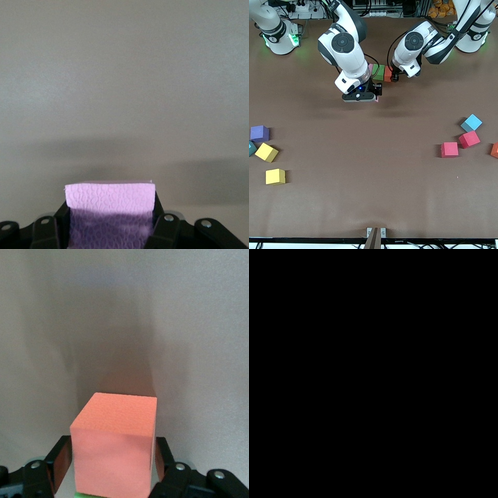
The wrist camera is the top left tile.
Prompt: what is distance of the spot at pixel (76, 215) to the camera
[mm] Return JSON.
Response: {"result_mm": 126}

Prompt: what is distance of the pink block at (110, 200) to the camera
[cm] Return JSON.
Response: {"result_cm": 13}

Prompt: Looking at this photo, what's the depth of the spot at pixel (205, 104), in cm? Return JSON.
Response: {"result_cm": 28}

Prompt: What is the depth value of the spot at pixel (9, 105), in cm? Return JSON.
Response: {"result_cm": 35}

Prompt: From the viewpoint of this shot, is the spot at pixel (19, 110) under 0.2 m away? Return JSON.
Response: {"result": false}

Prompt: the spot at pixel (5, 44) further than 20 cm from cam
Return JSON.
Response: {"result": true}

